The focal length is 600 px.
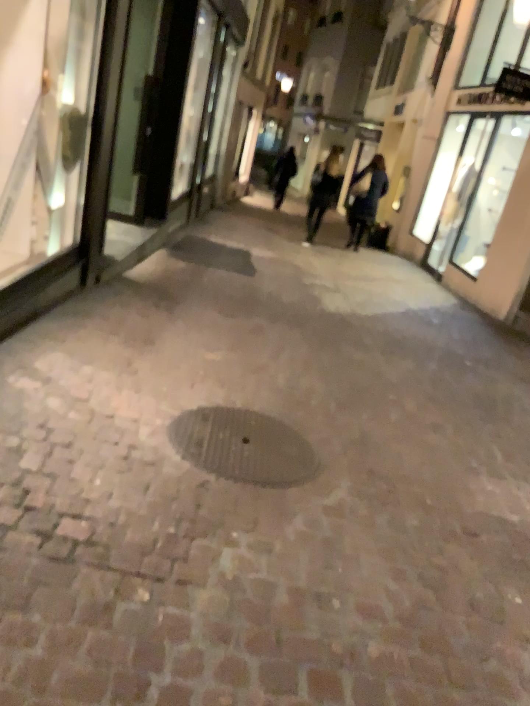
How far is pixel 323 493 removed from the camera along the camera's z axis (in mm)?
2418

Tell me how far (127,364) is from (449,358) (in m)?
2.79

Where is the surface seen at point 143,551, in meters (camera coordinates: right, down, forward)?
(-0.37, 0.63, 1.82)

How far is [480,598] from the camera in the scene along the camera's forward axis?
1993 mm

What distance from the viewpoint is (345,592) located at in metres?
1.85

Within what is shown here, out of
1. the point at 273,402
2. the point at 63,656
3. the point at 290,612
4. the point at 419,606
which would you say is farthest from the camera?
the point at 273,402

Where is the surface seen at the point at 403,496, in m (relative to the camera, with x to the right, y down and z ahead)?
(0.59, 0.65, 2.55)

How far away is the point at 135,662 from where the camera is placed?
1430mm

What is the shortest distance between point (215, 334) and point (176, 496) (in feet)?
6.99

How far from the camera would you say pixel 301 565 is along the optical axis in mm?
1936

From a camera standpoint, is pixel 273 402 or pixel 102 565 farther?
pixel 273 402

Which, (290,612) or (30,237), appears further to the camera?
(30,237)

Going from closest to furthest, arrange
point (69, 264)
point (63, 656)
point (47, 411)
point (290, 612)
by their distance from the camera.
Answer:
point (63, 656) → point (290, 612) → point (47, 411) → point (69, 264)

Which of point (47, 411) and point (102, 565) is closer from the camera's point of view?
point (102, 565)

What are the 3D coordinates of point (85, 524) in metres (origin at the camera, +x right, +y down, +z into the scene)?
(-0.56, 0.56, 1.88)

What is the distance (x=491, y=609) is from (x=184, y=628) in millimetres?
1035

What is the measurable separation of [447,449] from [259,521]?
143 cm

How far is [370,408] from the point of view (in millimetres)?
3498

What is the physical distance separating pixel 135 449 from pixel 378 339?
3.00 metres

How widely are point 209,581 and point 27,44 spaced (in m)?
3.70

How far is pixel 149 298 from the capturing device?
4.62 m

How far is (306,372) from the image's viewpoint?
3.86m

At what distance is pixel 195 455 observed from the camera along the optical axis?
249 cm
